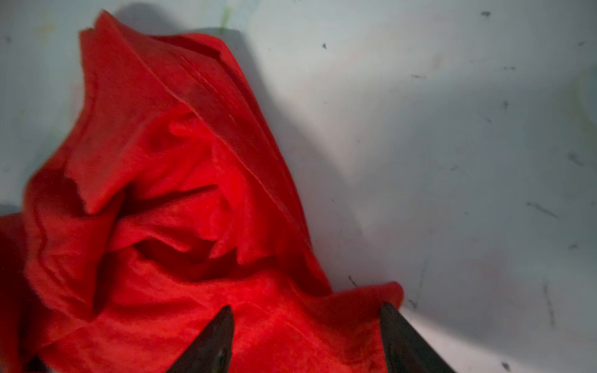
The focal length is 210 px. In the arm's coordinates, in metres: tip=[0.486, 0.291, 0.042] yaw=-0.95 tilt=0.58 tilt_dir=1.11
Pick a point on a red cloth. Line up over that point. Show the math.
Red cloth: pixel (162, 219)
Where the gripper would land: (307, 301)
Offset right in the picture ~ -0.092 m
Offset up in the picture ~ 0.035 m
Picture right, in the arm's axes = (cos(yaw), sin(yaw)) = (cos(-0.95), sin(-0.95)) = (0.582, -0.813)
Picture up, in the arm's axes = (-sin(yaw), cos(yaw)) = (0.813, 0.582)
Move = offset right * picture right + offset up * picture up = -0.092 * (0.582, -0.813) + 0.035 * (0.813, 0.582) = (-0.025, 0.095) m
New position = tip + move = (0.486, 0.291) + (-0.025, 0.095) = (0.461, 0.386) m
Distance to move = sqrt((-0.025)**2 + 0.095**2) = 0.098 m
Already lined up (within 0.02 m)? 0.098 >= 0.02, so no
